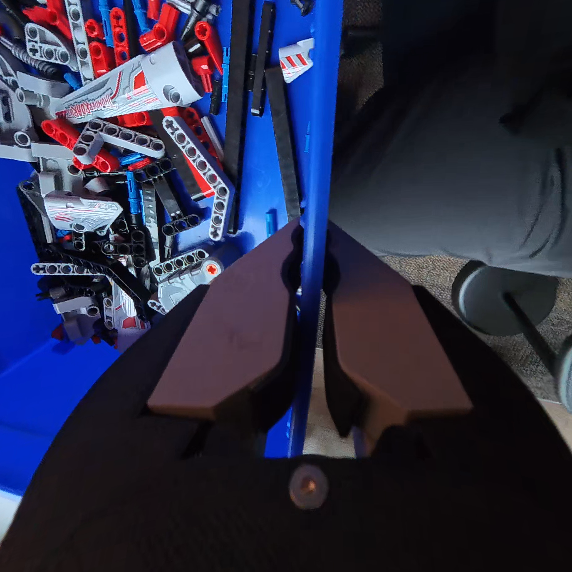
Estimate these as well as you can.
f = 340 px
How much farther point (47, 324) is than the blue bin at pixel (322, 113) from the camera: 17.9 centimeters.
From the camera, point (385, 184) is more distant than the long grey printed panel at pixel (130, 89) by 13.1 centimeters.
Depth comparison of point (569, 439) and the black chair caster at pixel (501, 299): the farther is point (569, 439).
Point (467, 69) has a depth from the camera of 24.9 centimeters.
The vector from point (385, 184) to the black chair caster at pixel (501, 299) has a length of 70.2 centimeters.
